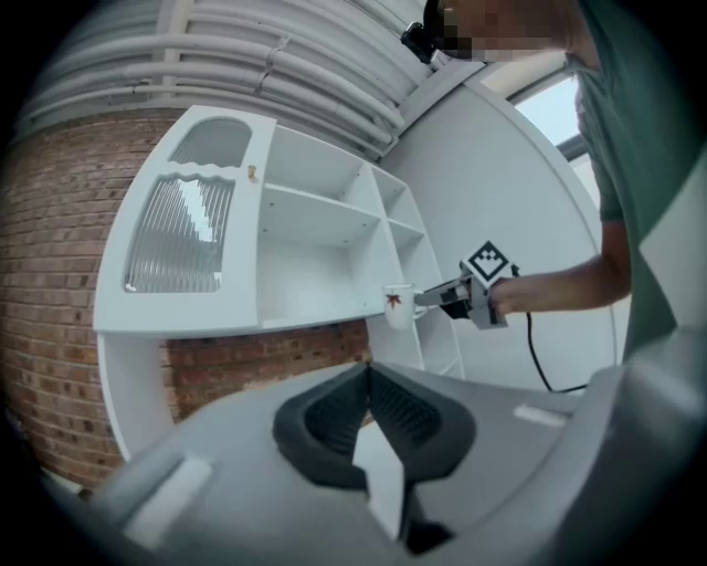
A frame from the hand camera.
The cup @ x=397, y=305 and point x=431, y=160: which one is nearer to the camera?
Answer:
cup @ x=397, y=305
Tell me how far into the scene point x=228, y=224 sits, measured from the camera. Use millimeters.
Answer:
265
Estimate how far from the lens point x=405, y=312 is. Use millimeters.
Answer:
353
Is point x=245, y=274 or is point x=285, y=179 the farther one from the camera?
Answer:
point x=285, y=179
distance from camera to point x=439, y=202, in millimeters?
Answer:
1038
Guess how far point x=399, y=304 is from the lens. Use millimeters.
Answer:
353
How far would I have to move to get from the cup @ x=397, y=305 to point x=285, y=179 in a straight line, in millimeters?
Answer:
757
